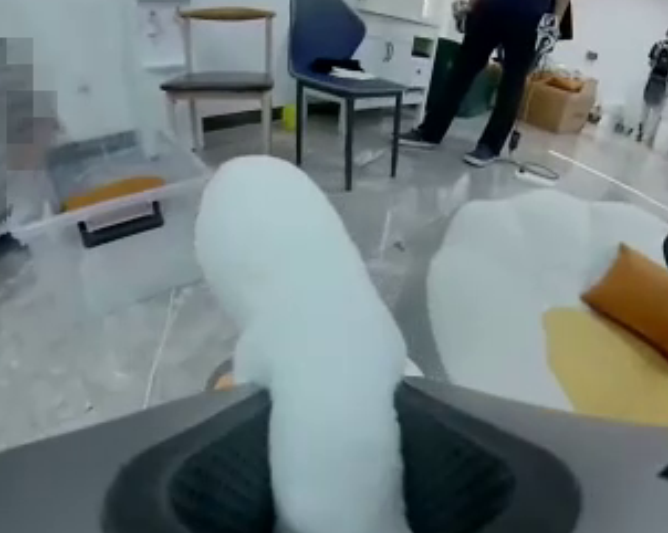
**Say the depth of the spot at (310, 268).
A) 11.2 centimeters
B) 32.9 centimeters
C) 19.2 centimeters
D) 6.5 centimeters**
A) 11.2 centimeters

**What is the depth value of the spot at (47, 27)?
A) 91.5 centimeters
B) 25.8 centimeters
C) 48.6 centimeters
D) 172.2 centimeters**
A) 91.5 centimeters

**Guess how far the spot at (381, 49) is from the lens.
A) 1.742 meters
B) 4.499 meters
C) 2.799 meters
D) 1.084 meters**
A) 1.742 meters

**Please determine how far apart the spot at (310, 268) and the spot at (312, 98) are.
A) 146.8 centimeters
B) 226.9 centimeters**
B) 226.9 centimeters

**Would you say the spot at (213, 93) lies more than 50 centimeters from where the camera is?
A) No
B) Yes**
B) Yes

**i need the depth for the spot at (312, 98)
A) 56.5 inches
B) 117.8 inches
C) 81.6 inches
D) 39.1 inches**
C) 81.6 inches

